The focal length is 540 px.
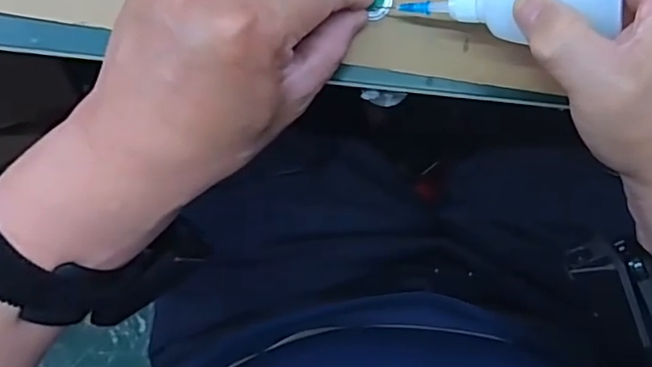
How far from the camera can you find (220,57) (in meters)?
0.231

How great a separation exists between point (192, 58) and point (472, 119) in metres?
0.283

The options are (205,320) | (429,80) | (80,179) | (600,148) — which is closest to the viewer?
(600,148)

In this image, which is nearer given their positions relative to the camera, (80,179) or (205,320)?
(80,179)

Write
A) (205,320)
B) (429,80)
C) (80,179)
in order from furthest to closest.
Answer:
(205,320), (429,80), (80,179)

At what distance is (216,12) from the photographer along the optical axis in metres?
0.228

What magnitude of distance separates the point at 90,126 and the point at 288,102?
8.6 cm

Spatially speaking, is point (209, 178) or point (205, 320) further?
point (205, 320)

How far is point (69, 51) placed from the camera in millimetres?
327

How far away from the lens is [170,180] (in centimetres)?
27.0

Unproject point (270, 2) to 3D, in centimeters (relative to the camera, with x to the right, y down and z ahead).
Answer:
(-2.2, -7.7, 23.3)

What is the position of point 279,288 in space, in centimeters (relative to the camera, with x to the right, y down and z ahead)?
(-2.8, 7.0, 39.2)

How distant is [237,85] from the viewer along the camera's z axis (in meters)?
0.240

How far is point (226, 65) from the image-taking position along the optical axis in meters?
0.233

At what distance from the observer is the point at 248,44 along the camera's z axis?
230 mm

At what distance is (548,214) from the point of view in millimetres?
420

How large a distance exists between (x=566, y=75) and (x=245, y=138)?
14.7 centimetres

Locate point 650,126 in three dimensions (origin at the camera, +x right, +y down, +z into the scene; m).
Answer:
(0.136, -0.024, 0.206)

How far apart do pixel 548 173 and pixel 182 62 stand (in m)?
0.306

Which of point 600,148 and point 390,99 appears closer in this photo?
point 600,148

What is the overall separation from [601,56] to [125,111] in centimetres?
20.6

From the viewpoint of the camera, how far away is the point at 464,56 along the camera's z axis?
0.291 m

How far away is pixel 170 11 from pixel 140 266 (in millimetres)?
140
